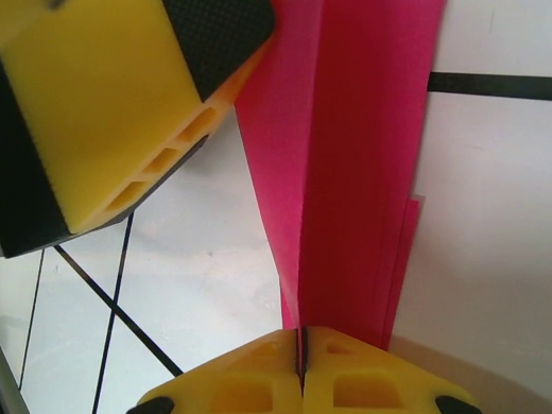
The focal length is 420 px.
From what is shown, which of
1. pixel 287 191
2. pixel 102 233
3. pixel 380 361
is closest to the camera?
pixel 380 361

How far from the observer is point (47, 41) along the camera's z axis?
8.0 centimetres

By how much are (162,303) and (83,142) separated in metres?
0.08

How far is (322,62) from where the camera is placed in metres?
0.09

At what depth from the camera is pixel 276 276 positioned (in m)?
0.11

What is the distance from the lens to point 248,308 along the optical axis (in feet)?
0.39

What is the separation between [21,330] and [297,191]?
25.3 centimetres

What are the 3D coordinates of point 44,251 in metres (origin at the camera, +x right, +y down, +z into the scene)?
(-0.136, 0.026, 0.251)

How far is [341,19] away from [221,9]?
2.6 cm

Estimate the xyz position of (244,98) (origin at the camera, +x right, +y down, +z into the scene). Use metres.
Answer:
(-0.007, -0.026, 0.101)

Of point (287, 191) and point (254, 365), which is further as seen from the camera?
point (287, 191)

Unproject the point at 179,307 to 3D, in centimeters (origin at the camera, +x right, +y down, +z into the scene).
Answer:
(-3.2, 3.4, 14.4)

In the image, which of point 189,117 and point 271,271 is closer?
point 189,117

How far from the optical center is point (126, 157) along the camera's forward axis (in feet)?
0.27

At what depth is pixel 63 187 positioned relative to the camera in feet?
0.28

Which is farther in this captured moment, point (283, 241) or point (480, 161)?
point (283, 241)

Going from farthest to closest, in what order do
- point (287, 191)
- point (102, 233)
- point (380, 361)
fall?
point (102, 233) > point (287, 191) > point (380, 361)

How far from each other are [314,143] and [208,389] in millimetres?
54

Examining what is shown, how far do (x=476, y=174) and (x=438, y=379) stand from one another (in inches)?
1.44

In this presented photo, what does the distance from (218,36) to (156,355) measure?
0.12 meters

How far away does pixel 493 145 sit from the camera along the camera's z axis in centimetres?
7.4

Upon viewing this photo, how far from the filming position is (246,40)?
0.276ft

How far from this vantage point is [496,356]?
0.235 ft
